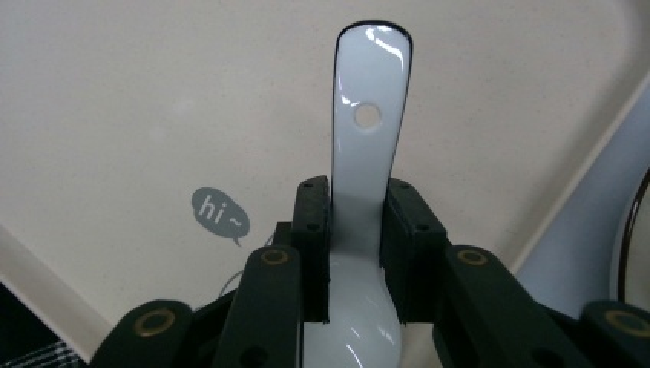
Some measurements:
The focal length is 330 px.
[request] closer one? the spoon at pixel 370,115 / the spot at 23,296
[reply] Out of the spoon at pixel 370,115 and the spot at 23,296, closest to the camera is the spoon at pixel 370,115.
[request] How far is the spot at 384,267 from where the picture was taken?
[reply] The camera's distance to the spot at 384,267 comes out to 9.1 cm.
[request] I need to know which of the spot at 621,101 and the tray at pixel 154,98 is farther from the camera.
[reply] Of the spot at 621,101 and the tray at pixel 154,98, the more distant from the viewpoint is the tray at pixel 154,98.
